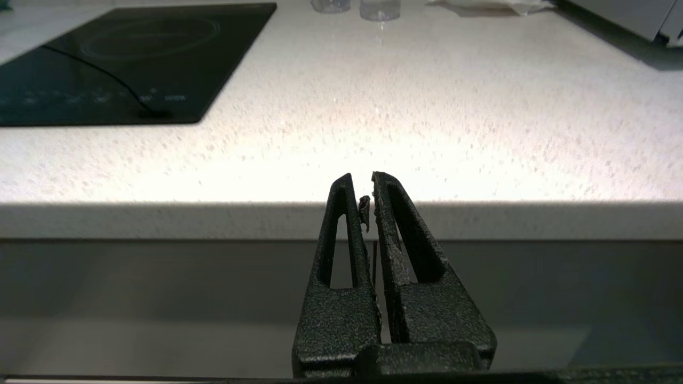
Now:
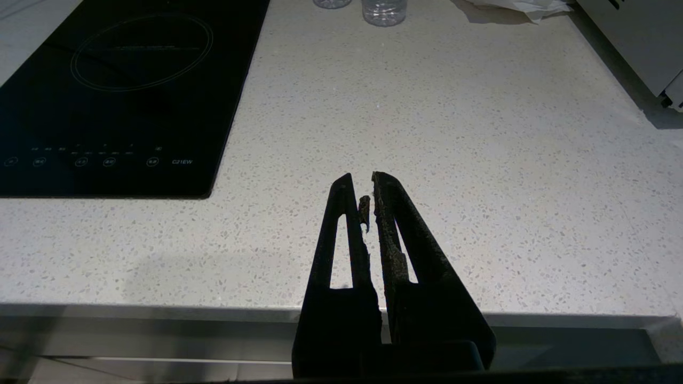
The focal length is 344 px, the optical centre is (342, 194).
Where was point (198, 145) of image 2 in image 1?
[194, 89]
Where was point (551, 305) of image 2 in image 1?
[579, 194]
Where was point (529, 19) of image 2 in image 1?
[516, 12]
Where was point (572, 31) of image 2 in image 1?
[559, 19]
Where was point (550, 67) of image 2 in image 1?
[542, 39]
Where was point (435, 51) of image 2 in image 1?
[429, 33]
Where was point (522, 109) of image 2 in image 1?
[518, 62]
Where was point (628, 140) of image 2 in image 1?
[632, 79]
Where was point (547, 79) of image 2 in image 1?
[541, 45]
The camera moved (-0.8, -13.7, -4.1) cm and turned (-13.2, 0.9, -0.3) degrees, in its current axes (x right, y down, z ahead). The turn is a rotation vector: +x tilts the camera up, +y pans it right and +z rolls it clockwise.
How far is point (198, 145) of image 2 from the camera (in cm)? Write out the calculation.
Match in image 1: (194, 89)
Lens distortion: small
Corrected for the turn = (194, 89) rotated by (13.2, -0.9, 0.3) degrees = (172, -8)
Shift in y = -8 - 145 = -153 px
Pixels from centre = -8 - 194 = -202 px
Depth = (focal length * move down - pixels from centre * move ahead) / shift = (344 * (-13.7) - (-202) * (-4.1)) / (-153) = (-4712.8 - 828.2) / (-153) = -5541 / (-153) = 36.2 cm
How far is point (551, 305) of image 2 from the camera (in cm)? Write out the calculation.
Match in image 1: (579, 194)
Lens distortion: small
Corrected for the turn = (579, 194) rotated by (13.2, -0.9, 0.3) degrees = (577, 115)
Shift in y = 115 - 305 = -190 px
Pixels from centre = 115 - 194 = -79 px
Depth = (focal length * move down - pixels from centre * move ahead) / shift = (344 * (-13.7) - (-79) * (-4.1)) / (-190) = (-4712.8 - 323.9) / (-190) = -5036.7 / (-190) = 26.5 cm
